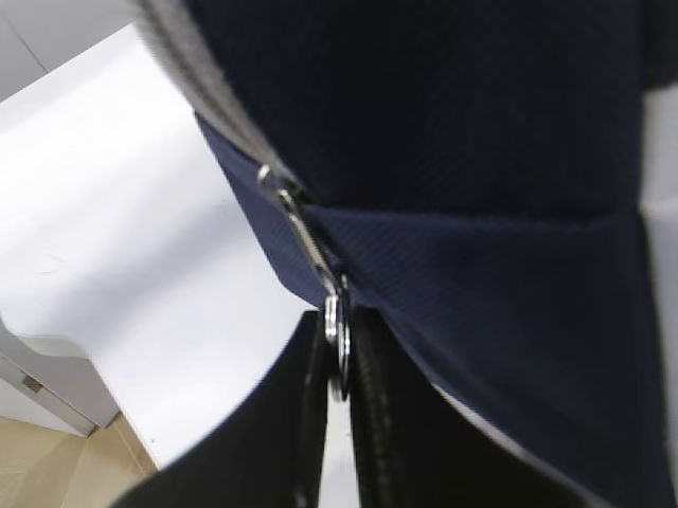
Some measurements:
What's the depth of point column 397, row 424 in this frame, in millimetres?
Roughly 74 millimetres.
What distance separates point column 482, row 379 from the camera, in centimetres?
Maybe 11 centimetres.
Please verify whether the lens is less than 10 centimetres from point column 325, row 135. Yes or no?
yes
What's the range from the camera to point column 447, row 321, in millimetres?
Close to 99 millimetres.
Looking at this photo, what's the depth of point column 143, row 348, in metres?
Point column 143, row 348 sits about 0.22 metres away.
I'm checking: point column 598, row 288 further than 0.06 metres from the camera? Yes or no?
yes
